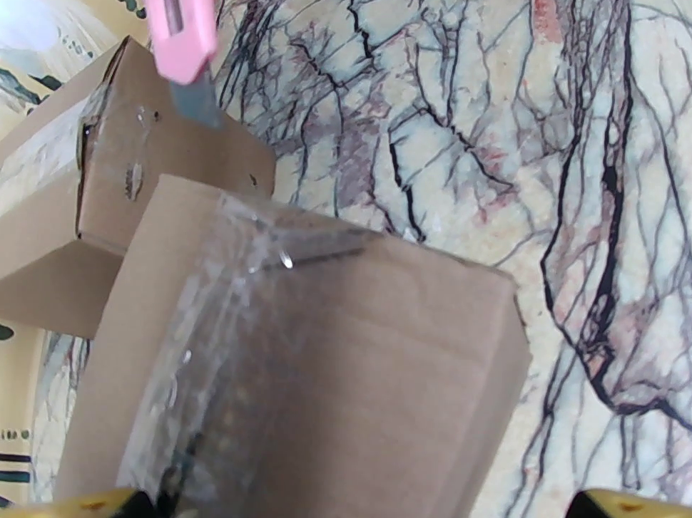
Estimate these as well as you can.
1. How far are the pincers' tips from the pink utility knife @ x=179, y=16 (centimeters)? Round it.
roughly 14 cm
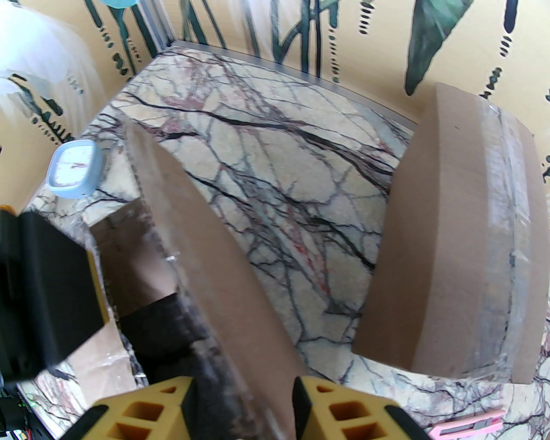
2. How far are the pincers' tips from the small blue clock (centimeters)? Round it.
roughly 41 cm
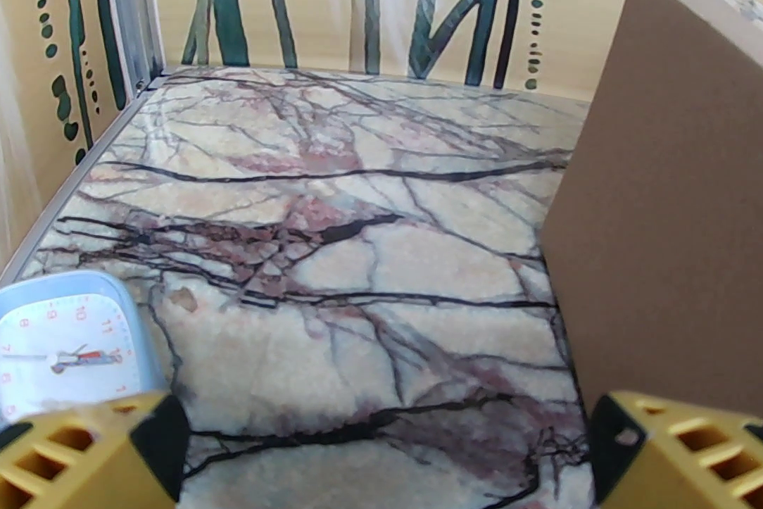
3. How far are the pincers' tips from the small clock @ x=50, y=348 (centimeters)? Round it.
roughly 16 cm
